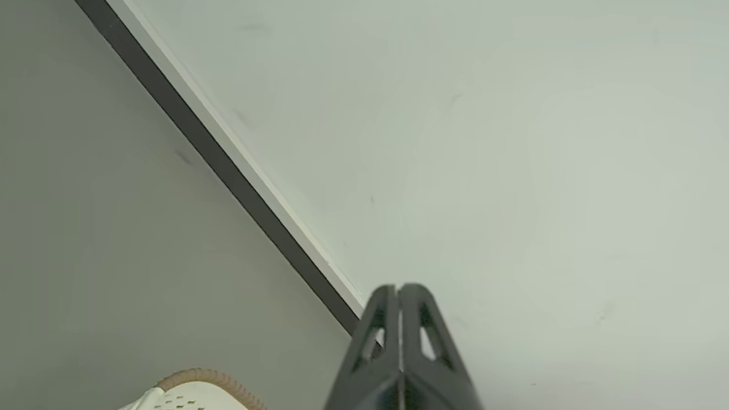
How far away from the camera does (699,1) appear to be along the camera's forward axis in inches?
20.43

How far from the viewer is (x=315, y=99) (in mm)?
679

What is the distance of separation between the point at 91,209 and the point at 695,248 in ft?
2.665

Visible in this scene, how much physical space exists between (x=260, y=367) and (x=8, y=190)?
1.242 feet

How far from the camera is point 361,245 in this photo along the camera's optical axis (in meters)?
0.788

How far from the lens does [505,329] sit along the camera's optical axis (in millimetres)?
809

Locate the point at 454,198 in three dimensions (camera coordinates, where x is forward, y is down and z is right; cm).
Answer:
(70.7, -1.0, 13.5)

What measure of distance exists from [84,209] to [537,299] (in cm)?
66.3

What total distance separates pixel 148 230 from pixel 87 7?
319 millimetres

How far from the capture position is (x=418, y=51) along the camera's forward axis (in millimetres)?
616

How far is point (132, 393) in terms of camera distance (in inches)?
20.35

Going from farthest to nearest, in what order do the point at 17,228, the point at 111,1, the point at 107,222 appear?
the point at 111,1, the point at 107,222, the point at 17,228

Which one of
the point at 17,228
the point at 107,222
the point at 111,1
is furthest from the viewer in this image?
the point at 111,1

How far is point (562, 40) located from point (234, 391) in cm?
53.6

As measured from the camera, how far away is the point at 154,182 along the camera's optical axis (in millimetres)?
672

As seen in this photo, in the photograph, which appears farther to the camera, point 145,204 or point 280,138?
point 280,138

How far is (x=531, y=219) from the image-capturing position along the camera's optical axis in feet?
2.275

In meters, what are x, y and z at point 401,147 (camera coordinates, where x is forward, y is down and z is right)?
(0.685, -0.080, 0.055)

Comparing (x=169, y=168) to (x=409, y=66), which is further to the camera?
(x=169, y=168)

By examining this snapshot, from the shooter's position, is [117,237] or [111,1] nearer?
[117,237]

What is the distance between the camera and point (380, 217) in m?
0.752

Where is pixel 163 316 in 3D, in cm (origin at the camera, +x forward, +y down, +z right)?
(59.0, 14.0, -25.1)

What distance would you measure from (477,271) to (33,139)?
62.3 centimetres
